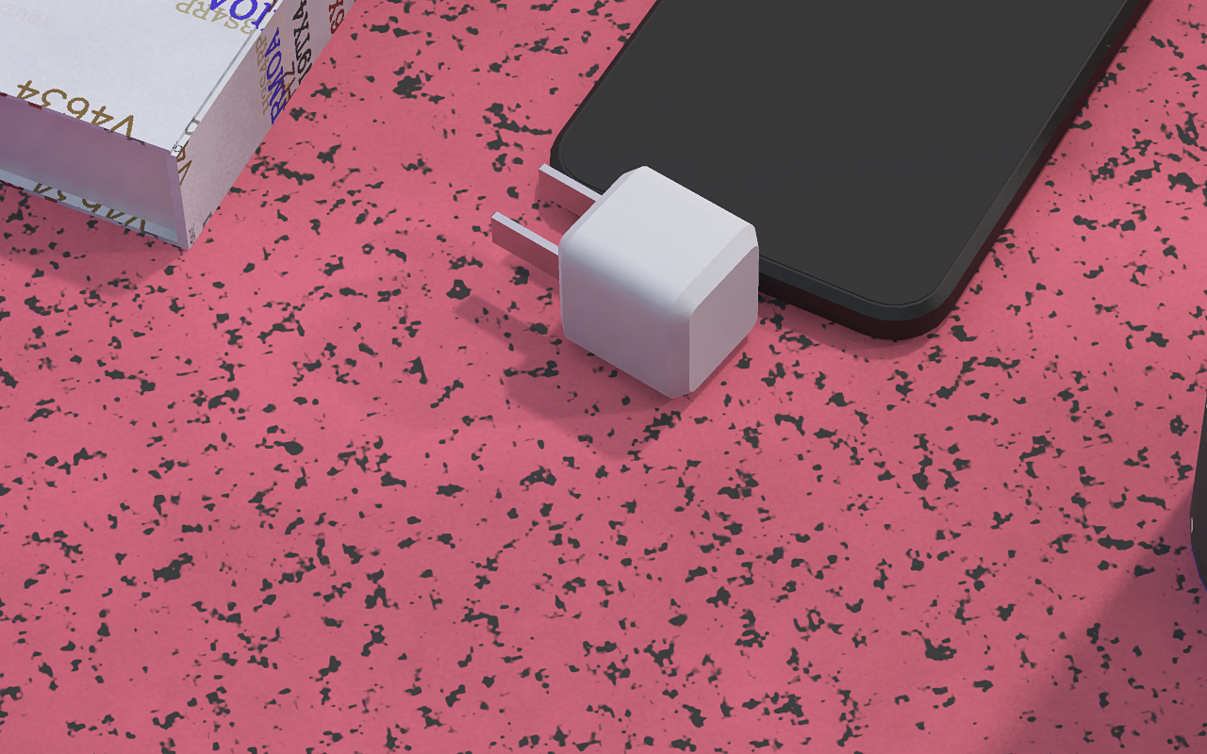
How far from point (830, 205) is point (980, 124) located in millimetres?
31

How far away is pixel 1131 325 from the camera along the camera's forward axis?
0.741 metres

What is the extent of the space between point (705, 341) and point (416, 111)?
0.078 metres

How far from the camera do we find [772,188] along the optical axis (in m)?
0.750

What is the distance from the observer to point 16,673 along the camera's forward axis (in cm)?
70.2

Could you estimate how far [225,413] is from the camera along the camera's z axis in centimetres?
73.3

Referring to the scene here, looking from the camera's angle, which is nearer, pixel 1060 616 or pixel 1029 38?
pixel 1060 616

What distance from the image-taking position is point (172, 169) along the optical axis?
0.739 m

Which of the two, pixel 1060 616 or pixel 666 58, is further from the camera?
pixel 666 58

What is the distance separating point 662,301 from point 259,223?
0.080 meters

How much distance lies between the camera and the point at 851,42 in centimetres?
77.0

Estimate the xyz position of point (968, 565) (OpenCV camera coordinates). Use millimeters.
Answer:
(57, 29, 712)

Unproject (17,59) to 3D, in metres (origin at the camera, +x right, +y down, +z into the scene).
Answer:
(-0.096, -0.052, 0.748)

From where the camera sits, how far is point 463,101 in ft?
2.539

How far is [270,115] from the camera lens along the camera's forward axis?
2.521 ft

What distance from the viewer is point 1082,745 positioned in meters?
0.691

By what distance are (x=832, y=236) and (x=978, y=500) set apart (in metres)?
0.053

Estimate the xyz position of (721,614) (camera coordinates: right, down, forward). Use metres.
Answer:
(0.018, 0.037, 0.707)

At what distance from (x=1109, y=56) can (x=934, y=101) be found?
3.3 centimetres

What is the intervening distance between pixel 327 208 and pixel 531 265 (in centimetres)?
3.6
